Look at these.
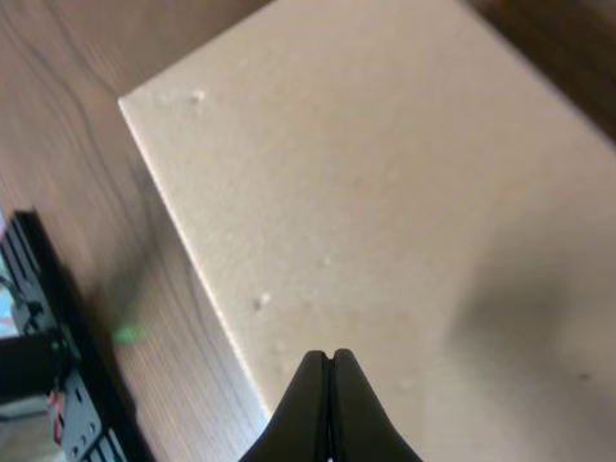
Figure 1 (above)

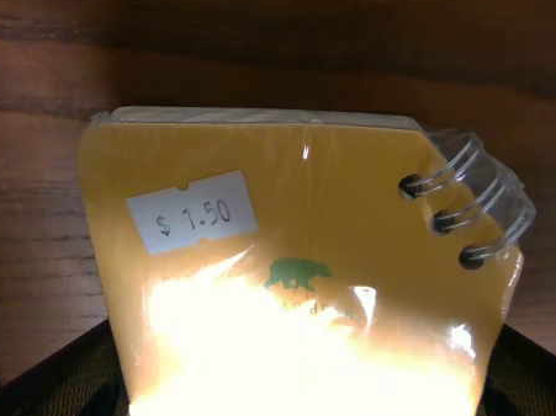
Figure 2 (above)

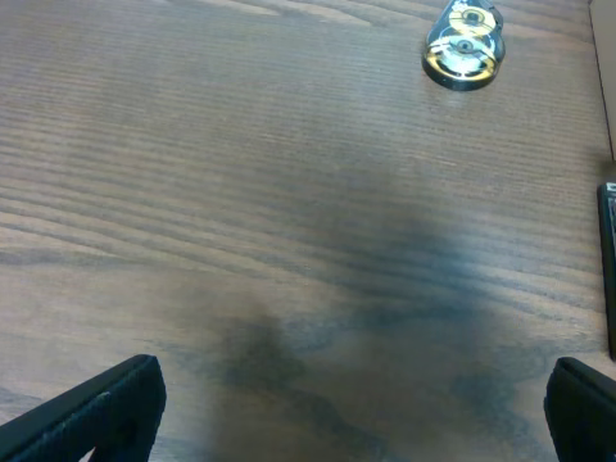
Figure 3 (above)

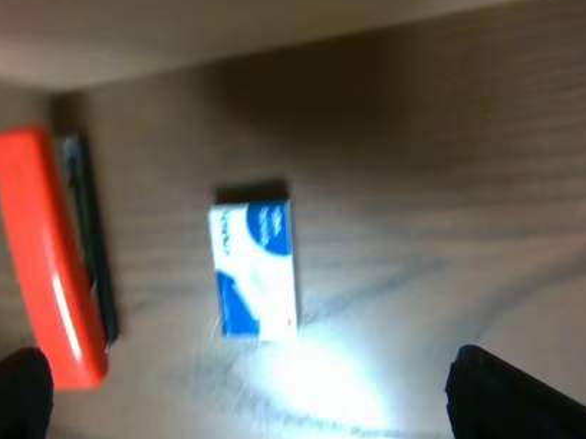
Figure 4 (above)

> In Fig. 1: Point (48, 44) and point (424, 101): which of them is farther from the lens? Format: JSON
{"result": "point (48, 44)"}
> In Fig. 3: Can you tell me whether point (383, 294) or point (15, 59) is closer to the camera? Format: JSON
{"result": "point (383, 294)"}
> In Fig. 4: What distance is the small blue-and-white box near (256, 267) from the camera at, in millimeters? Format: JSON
{"result_mm": 176}
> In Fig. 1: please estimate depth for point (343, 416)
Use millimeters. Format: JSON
{"result_mm": 66}
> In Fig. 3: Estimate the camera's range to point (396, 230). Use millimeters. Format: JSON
{"result_mm": 197}
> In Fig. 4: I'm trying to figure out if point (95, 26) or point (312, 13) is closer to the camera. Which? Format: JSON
{"result": "point (95, 26)"}
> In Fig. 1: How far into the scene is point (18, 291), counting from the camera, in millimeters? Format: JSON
{"result_mm": 486}
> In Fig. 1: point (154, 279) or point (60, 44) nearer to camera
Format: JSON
{"result": "point (154, 279)"}
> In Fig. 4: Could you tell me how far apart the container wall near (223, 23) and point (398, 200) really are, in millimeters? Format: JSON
{"result_mm": 93}
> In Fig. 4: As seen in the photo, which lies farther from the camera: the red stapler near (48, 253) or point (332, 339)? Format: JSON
{"result": "point (332, 339)"}
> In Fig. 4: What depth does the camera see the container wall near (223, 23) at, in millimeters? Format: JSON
{"result_mm": 138}
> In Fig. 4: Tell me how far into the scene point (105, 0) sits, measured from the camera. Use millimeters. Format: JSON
{"result_mm": 103}
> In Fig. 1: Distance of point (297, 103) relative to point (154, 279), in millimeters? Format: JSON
{"result_mm": 284}
